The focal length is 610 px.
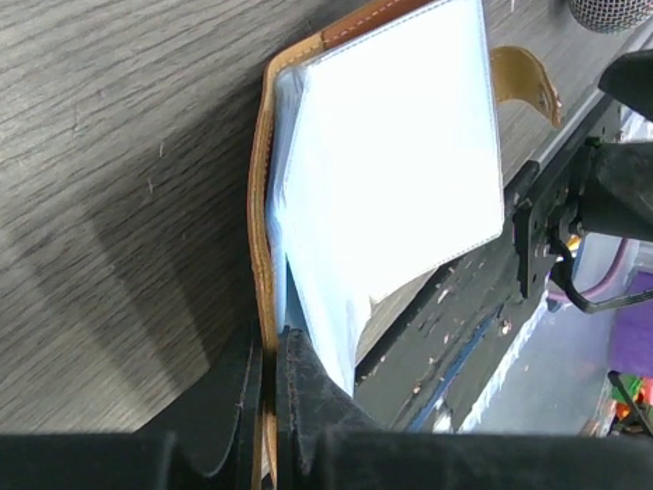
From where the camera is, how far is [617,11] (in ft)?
1.118

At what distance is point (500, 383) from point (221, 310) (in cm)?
28.6

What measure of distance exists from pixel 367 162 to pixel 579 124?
11.76 inches

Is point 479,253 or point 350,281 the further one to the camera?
point 479,253

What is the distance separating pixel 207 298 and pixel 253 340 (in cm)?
4.5

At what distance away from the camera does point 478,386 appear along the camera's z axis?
1.214ft

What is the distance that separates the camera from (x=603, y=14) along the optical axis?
0.346 m

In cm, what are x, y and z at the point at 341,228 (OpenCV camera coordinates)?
(0.4, -0.5, 18.6)

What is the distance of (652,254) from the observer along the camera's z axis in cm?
63.4

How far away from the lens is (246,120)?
0.554ft

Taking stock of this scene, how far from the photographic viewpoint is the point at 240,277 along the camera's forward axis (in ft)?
0.590

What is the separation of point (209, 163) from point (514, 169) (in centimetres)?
24.4

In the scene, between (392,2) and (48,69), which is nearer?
(48,69)

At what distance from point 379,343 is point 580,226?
22.8 centimetres

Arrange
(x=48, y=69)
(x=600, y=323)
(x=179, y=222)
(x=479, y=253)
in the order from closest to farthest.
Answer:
(x=48, y=69), (x=179, y=222), (x=479, y=253), (x=600, y=323)

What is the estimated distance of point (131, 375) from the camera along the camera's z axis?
15.2cm

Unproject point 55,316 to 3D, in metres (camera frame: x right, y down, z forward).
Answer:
(-0.061, 0.016, 0.130)

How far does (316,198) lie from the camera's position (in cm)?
15.9

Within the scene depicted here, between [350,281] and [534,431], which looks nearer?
[350,281]

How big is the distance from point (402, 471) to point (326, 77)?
0.495 feet

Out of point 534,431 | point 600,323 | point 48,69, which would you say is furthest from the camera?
point 600,323

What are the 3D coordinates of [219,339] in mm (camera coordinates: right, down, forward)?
(-32, 28, 177)

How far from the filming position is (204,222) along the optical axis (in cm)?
16.3
